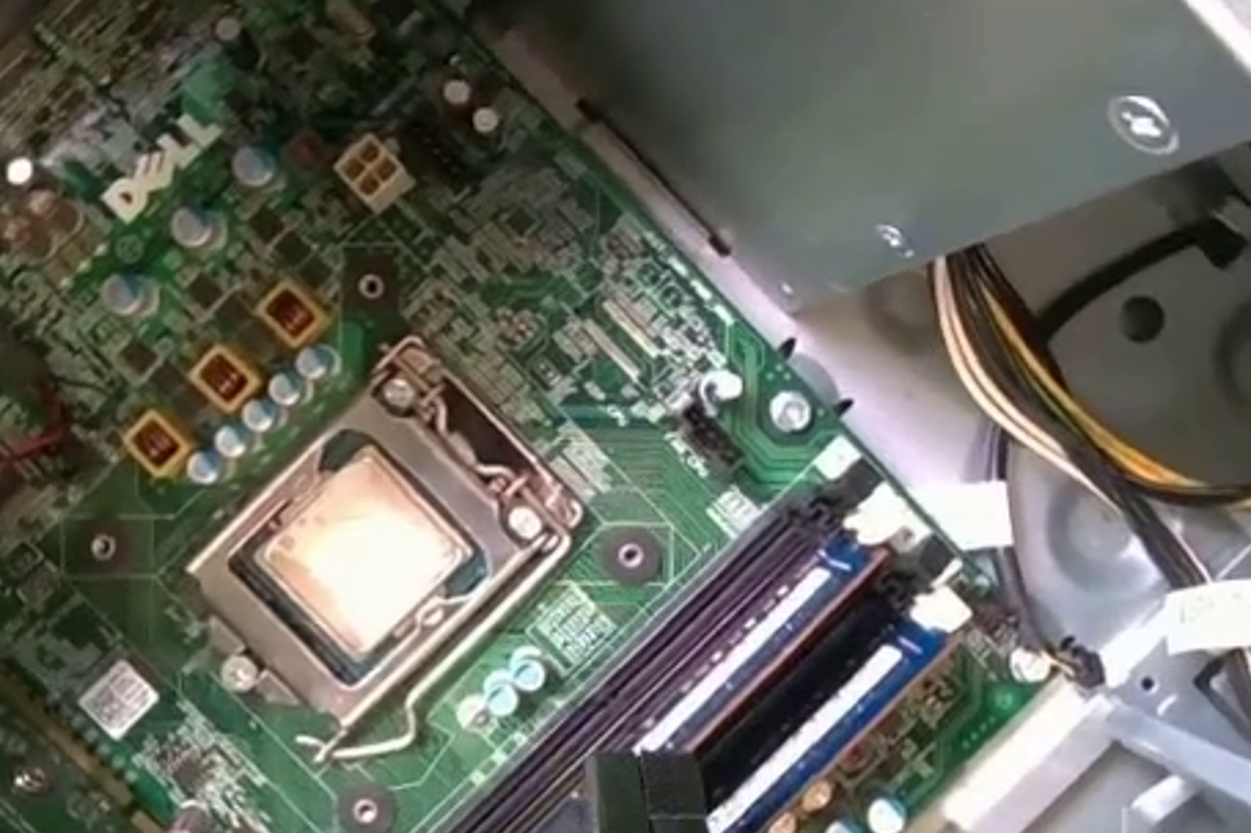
What gripper opening do I need for the CPU socket seen at <405, 531>? (Unit: mm) Return JSON.
Answer: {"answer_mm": 68}
What is the distance between the camera and the CPU socket seen at <405, 531>? (Unit: mm) Return JSON.
Answer: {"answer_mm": 214}
